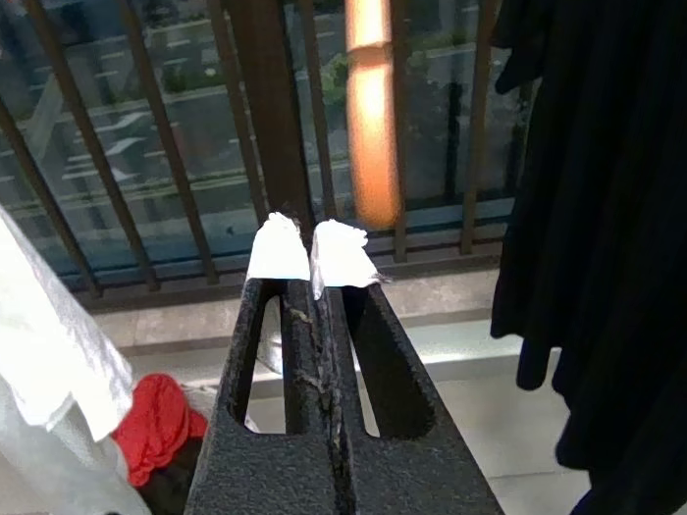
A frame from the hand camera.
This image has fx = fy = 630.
Of the surface at (517, 437) and the surface at (247, 157), the shallower in depth is the surface at (247, 157).
In camera coordinates, the surface at (175, 436) has a depth of 40.5 in.
The surface at (166, 141) sits 42.7 in from the camera.
The camera depth at the surface at (75, 160) is 44.3 in.
The distance from the camera to the surface at (78, 241) is 50.4 in.
